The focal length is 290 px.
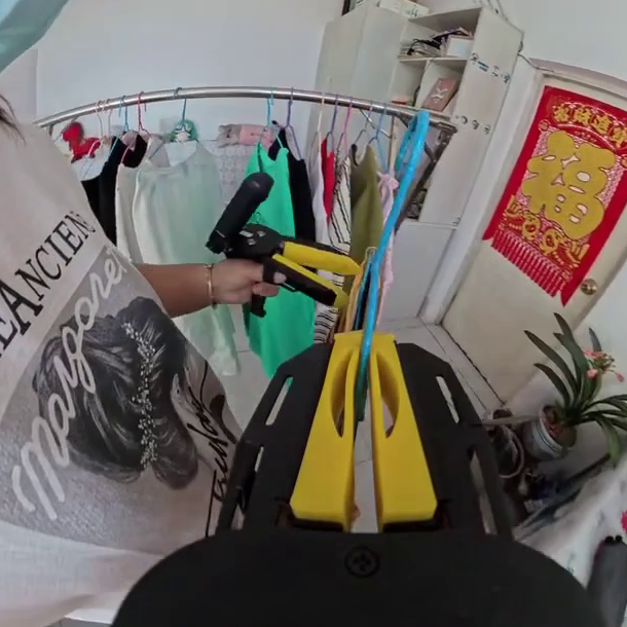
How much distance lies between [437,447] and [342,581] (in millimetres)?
42

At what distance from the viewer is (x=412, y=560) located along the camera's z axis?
0.038 metres

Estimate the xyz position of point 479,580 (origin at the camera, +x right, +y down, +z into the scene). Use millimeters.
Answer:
(28, 48, 32)

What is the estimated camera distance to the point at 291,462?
6.8cm

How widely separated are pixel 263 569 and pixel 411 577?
0.027 meters

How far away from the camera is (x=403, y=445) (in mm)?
68

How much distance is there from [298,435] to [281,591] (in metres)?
0.042

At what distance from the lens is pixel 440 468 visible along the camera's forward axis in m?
0.060

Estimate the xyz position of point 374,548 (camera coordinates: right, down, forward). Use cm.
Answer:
(1.0, 4.4, 4.2)

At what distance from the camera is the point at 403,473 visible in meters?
0.061

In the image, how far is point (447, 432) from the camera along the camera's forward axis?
0.225 ft

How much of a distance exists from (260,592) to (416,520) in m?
0.037

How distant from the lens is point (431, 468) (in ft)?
0.199

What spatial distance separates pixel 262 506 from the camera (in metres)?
0.058

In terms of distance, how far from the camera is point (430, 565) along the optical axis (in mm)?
37

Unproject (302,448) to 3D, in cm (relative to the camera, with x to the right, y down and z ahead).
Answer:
(-0.4, 3.6, 7.2)

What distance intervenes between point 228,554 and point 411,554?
36 mm
